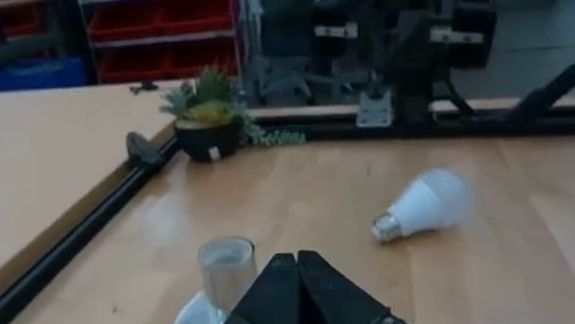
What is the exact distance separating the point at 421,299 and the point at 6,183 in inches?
23.04

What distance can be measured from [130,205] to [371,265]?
1.018 ft

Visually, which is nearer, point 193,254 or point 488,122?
point 193,254

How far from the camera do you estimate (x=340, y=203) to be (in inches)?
21.44

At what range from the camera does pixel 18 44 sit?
329.0 cm

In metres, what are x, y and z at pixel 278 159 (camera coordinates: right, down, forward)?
(-0.013, -0.002, 0.678)

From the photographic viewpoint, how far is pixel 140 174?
63.8 centimetres

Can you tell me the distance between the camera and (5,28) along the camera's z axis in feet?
11.624

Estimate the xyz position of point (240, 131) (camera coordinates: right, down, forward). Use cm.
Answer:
(-7.1, -4.4, 71.6)

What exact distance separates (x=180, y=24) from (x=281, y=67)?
82.6 centimetres

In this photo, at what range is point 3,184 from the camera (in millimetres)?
657

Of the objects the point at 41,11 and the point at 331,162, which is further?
the point at 41,11

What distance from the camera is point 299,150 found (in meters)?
0.702

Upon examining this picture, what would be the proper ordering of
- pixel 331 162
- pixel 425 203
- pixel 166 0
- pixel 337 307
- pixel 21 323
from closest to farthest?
1. pixel 337 307
2. pixel 21 323
3. pixel 425 203
4. pixel 331 162
5. pixel 166 0

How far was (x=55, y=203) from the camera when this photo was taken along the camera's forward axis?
583 mm

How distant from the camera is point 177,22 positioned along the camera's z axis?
331.9 centimetres

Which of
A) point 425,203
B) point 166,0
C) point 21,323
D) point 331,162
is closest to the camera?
point 21,323

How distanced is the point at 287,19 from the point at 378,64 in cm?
304.9

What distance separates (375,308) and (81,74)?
3555 millimetres

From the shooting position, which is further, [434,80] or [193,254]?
[434,80]

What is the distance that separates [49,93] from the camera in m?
1.194

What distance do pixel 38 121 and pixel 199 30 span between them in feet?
8.151

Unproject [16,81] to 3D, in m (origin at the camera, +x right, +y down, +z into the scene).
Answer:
(-1.758, -0.522, 3.009)
